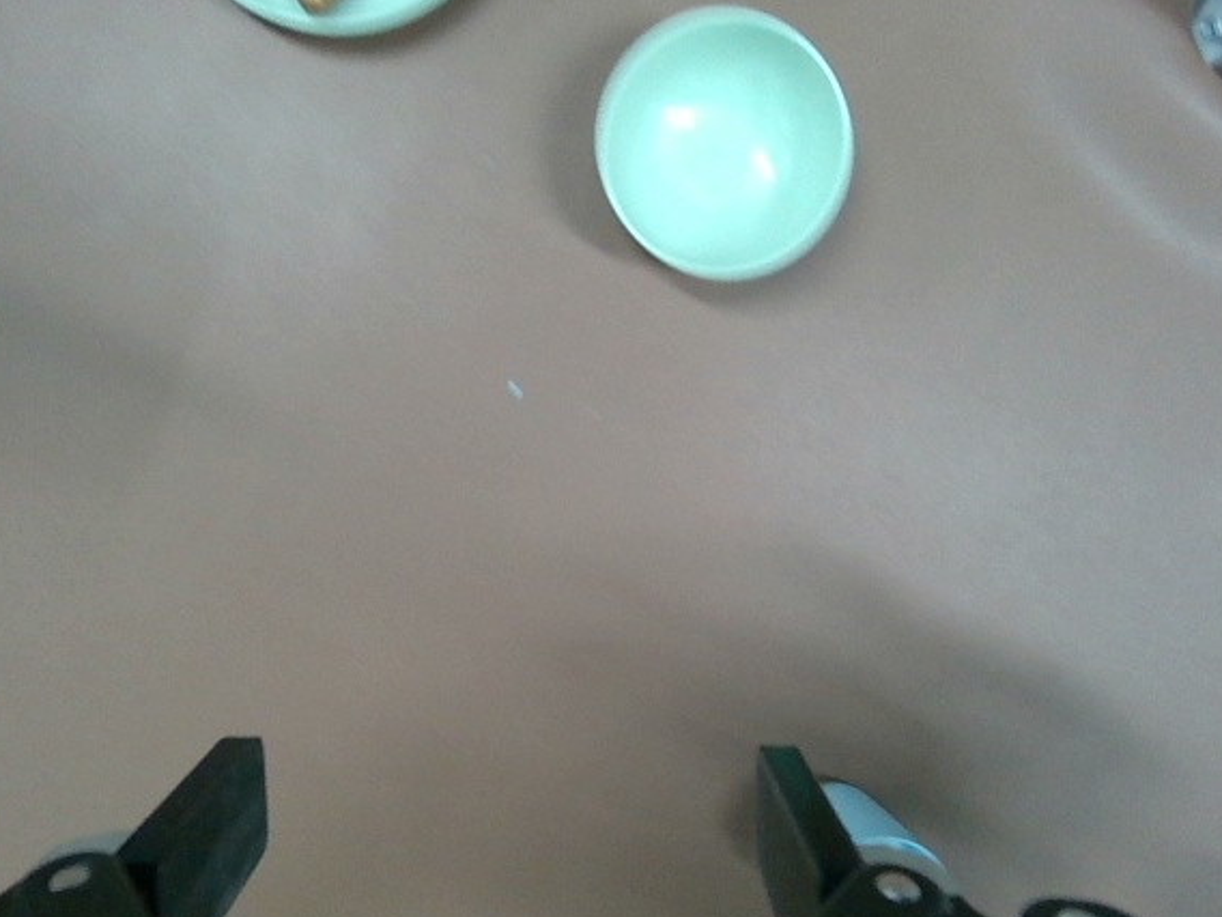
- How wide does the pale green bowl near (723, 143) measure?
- around 13.7 cm
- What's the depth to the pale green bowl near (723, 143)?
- around 47.7 cm
